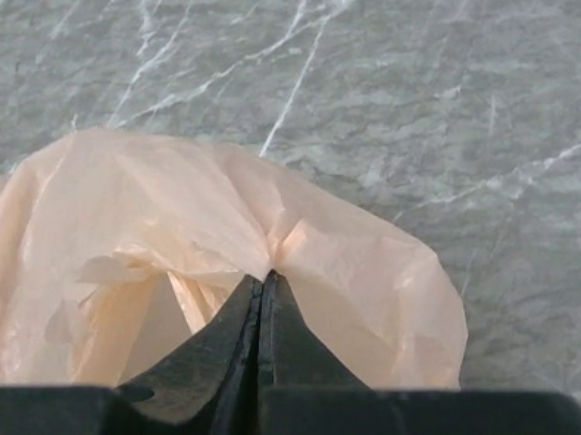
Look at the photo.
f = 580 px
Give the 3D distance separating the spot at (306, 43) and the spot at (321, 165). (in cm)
9.2 centimetres

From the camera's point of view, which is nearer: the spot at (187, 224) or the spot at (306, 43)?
the spot at (187, 224)

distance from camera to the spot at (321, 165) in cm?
35.4 centimetres

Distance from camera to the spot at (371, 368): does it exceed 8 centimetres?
yes

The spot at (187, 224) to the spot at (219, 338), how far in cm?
9.6 centimetres

